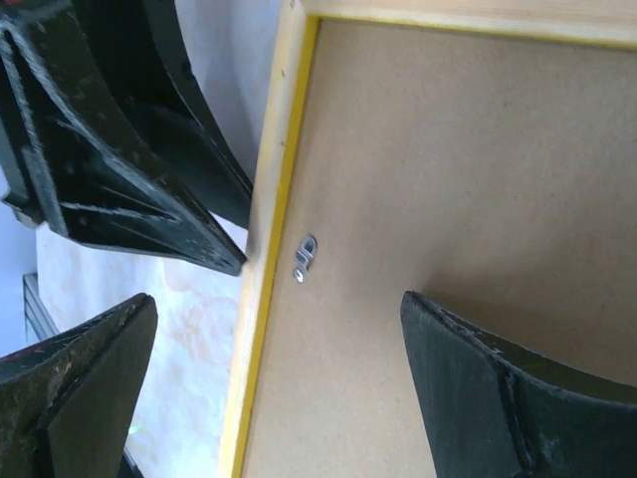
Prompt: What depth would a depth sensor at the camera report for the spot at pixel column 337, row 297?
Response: ~178 mm

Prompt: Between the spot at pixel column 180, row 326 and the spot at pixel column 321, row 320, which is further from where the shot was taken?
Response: The spot at pixel column 180, row 326

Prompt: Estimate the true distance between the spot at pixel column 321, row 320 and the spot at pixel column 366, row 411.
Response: ~41 mm

